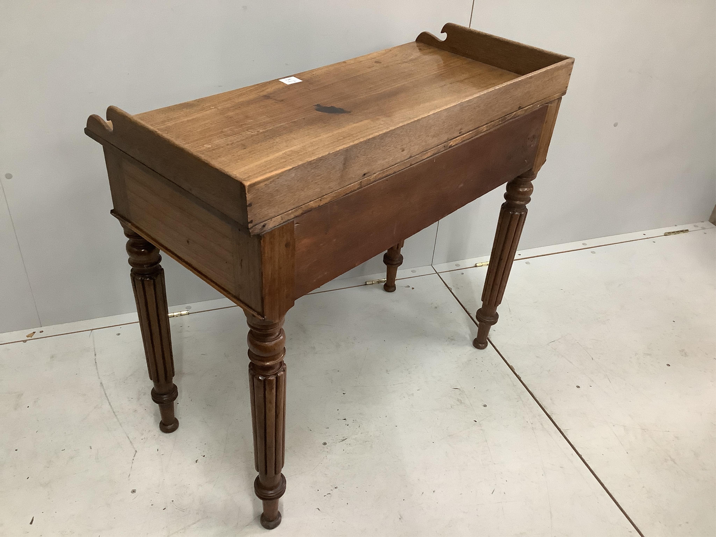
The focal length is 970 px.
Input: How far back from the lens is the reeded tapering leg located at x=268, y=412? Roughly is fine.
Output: Approximately 1.9 m
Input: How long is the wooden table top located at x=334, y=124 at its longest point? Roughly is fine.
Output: Approximately 0.9 m
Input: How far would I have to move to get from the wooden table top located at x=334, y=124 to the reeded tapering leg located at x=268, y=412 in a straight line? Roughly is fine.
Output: Approximately 0.6 m
